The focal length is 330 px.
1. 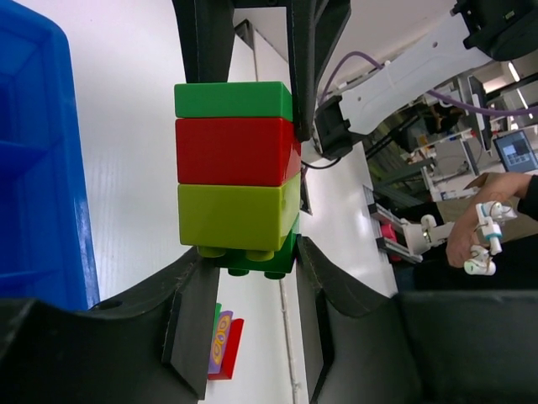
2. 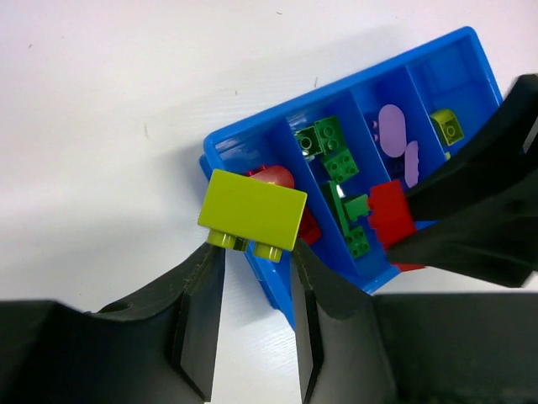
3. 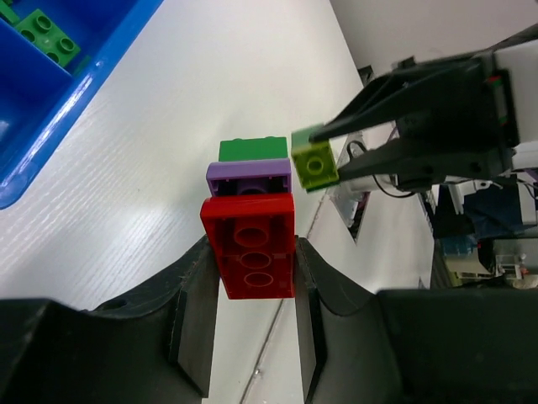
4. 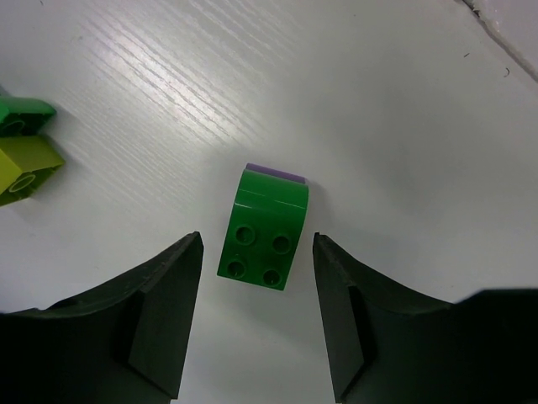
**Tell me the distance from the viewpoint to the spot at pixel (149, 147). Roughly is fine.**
About 171 millimetres

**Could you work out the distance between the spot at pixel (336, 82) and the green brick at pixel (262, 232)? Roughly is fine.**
About 83 millimetres

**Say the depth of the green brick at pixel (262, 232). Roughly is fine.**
About 143 millimetres

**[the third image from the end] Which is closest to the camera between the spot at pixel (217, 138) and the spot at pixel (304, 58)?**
The spot at pixel (217, 138)

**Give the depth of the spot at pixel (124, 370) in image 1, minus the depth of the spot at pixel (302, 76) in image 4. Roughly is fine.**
-104 millimetres

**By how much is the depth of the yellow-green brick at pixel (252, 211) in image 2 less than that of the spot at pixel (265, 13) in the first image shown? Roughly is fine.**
573 millimetres

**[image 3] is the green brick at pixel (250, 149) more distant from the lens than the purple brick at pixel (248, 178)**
Yes

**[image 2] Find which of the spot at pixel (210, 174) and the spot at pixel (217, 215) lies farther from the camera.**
The spot at pixel (210, 174)

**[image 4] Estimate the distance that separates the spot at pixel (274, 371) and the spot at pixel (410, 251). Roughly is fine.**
About 112 millimetres

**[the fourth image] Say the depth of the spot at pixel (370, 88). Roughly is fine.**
About 162 millimetres

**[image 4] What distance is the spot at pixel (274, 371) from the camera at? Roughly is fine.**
About 206 millimetres

